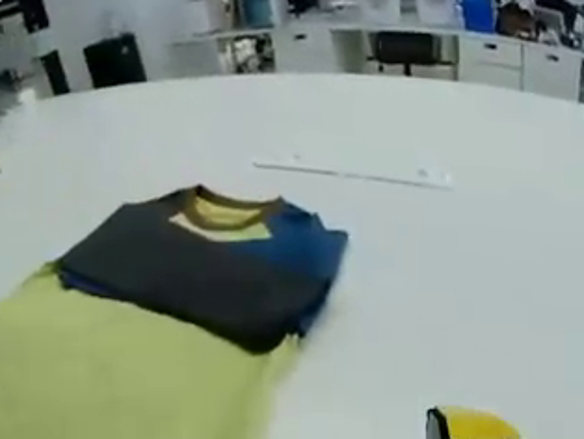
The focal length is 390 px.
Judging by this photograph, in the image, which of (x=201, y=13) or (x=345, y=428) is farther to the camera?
(x=201, y=13)

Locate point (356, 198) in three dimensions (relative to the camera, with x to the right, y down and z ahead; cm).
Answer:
(8.4, -2.8, 51.1)

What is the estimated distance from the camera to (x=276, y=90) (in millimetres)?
986

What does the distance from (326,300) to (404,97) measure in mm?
659

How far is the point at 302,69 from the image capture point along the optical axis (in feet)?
7.856

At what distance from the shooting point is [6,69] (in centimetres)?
470.0

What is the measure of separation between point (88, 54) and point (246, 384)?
299.5 centimetres

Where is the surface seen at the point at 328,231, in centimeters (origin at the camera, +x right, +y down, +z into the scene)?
(4.0, 1.3, 43.0)

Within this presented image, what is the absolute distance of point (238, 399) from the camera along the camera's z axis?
10.78 inches

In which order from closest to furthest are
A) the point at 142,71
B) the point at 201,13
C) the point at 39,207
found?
1. the point at 39,207
2. the point at 201,13
3. the point at 142,71

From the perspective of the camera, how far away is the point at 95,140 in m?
0.837

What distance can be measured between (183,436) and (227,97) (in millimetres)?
865

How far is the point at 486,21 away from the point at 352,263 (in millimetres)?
2283

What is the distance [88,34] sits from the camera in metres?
2.676

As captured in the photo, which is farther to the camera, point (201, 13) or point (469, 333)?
point (201, 13)

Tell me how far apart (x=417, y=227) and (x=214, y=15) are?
256.8 centimetres

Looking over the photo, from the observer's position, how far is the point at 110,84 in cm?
263.5

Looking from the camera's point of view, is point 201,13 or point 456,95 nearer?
point 456,95

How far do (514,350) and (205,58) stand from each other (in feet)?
11.031

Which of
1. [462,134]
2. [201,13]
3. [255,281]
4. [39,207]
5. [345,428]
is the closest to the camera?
[345,428]

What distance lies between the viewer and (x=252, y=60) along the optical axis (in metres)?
3.788

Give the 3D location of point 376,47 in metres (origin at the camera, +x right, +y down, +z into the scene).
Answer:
(0.761, -1.411, 3.026)

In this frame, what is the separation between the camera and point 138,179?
0.619 metres
